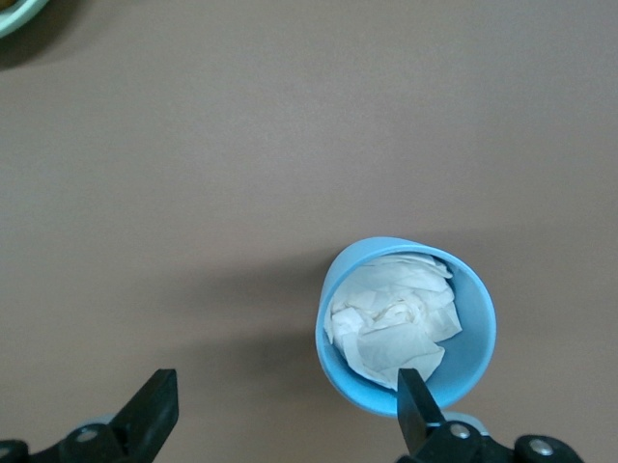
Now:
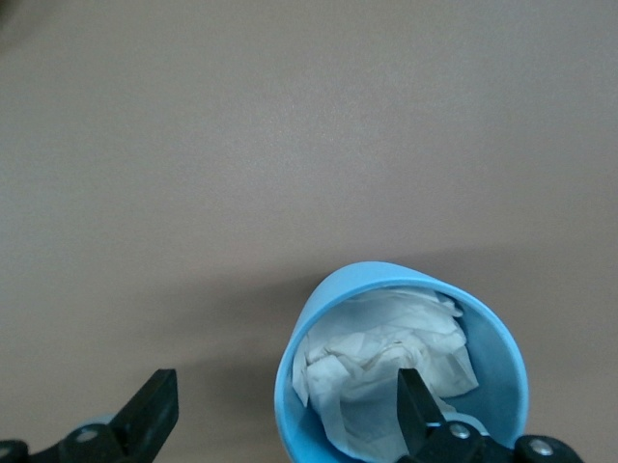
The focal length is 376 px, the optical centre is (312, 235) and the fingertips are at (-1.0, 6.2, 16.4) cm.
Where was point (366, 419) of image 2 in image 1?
[376, 356]
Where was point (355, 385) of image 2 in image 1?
[368, 331]
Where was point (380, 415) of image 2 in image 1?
[387, 354]
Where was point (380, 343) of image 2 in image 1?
[388, 299]
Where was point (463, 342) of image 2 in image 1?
[452, 298]
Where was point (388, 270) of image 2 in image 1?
[396, 241]
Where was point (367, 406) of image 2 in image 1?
[376, 347]
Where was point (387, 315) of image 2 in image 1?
[395, 277]
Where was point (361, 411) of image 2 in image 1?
[372, 350]
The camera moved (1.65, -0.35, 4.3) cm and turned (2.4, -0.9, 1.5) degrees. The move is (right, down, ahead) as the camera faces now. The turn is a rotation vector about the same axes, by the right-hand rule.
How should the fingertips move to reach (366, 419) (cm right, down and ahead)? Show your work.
Match in image 1: (376, 356)
Lens distortion: small
Without the rotation = (376, 356) rotated by (-2.4, 0.9, -1.5) degrees = (386, 372)
Shift in y = 372 − 419 = -47 px
Pixels from centre = 372 − 235 = 137 px
Depth = (focal length × move down − pixels from centre × move ahead) ÷ shift = (376 × (-0.35) − 137 × 4.3) ÷ (-47) = (-131.6 − 589.1) ÷ (-47) = -720.7 ÷ (-47) = 15.3 cm
Right of the camera = (x − centre x) × depth ÷ focal length = (366 − 312) × 15.3 ÷ 376 = 2.2 cm
Down from the camera = (y − centre y) × depth ÷ focal length = (419 − 235) × 15.3 ÷ 376 = 7.5 cm
From the fingertips = (right, down, depth) − fingertips = (2.2, 7.5, 15.3) − (-1.0, 6.2, 16.4) = (3.2, 1.3, -1.1) cm
Between the fingers? maybe
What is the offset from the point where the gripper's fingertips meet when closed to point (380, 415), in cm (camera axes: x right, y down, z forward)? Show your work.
Match in image 1: (387, 354)
Lens distortion: small
Without the rotation = (387, 354) rotated by (-2.4, 0.9, -1.5) degrees = (398, 370)
Shift in y = 370 − 415 = -45 px
Pixels from centre = 370 − 235 = 135 px
Depth = (focal length × move down − pixels from centre × move ahead) ÷ shift = (376 × (-0.35) − 135 × 4.3) ÷ (-45) = (-131.6 − 580.5) ÷ (-45) = -712.1 ÷ (-45) = 15.8 cm
Right of the camera = (x − centre x) × depth ÷ focal length = (380 − 312) × 15.8 ÷ 376 = 2.9 cm
Down from the camera = (y − centre y) × depth ÷ focal length = (415 − 235) × 15.8 ÷ 376 = 7.6 cm
From the fingertips = (right, down, depth) − fingertips = (2.9, 7.6, 15.8) − (-1.0, 6.2, 16.4) = (3.9, 1.4, -0.6) cm
Between the fingers? maybe
